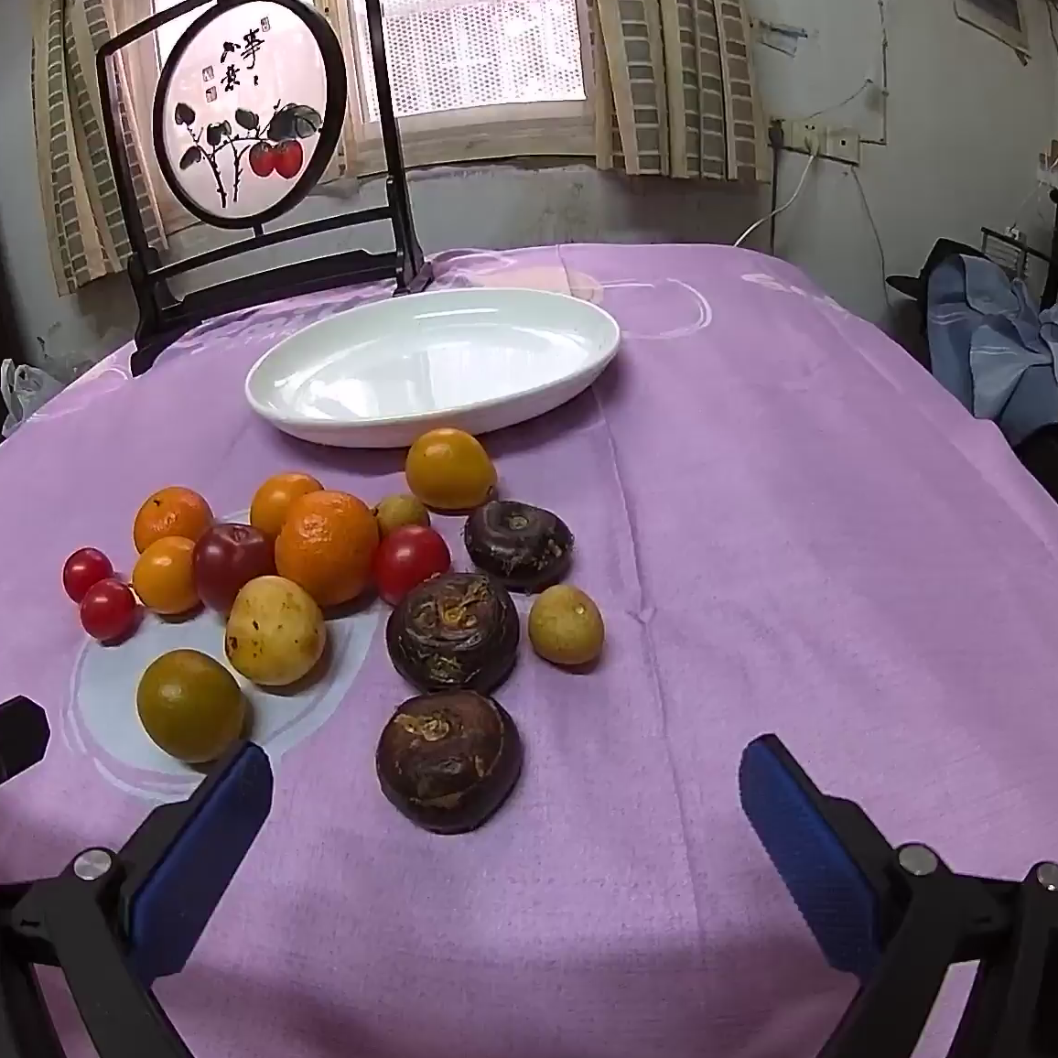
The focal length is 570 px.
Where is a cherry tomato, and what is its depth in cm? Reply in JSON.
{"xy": [411, 556], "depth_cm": 20.8}
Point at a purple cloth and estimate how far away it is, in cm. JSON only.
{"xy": [817, 556], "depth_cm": 21.1}
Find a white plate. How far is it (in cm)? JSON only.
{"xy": [477, 358], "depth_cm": 39.0}
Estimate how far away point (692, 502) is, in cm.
24.6
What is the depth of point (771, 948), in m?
0.112
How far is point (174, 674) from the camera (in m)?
0.161
